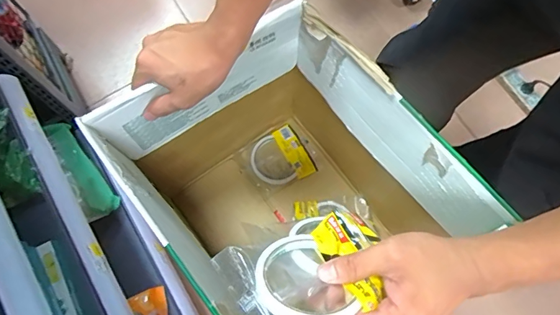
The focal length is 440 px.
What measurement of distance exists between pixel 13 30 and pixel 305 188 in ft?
2.853

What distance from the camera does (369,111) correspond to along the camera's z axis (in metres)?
0.505

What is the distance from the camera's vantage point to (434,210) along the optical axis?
52.5cm

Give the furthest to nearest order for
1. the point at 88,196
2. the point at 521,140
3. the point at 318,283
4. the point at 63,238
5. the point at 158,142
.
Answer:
the point at 88,196, the point at 63,238, the point at 521,140, the point at 158,142, the point at 318,283

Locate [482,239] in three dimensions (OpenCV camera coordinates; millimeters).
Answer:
(165, 67, 356)

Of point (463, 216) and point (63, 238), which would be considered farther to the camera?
point (63, 238)

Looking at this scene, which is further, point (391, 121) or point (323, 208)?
point (323, 208)

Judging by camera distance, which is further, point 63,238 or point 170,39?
point 63,238

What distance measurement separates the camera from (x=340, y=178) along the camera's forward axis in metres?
0.777

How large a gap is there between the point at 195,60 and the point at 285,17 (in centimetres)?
12.4

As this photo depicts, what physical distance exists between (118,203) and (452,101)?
76.6 centimetres

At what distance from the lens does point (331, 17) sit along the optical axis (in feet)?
4.801

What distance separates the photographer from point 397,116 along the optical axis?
1.536 ft

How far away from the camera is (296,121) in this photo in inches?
32.25

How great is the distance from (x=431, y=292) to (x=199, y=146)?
0.445 metres

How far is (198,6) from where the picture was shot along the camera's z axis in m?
1.525

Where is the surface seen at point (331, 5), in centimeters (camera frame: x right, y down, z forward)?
(17.0, -50.7, 145.1)

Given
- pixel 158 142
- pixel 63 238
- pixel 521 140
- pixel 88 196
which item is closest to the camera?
pixel 158 142

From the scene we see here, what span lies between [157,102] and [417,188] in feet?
1.051

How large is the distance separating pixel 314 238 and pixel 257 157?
39.9cm

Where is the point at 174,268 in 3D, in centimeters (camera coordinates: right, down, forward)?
(-25.1, 26.4, 103.4)

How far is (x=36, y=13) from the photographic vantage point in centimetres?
146.0

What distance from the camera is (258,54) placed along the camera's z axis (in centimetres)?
53.6
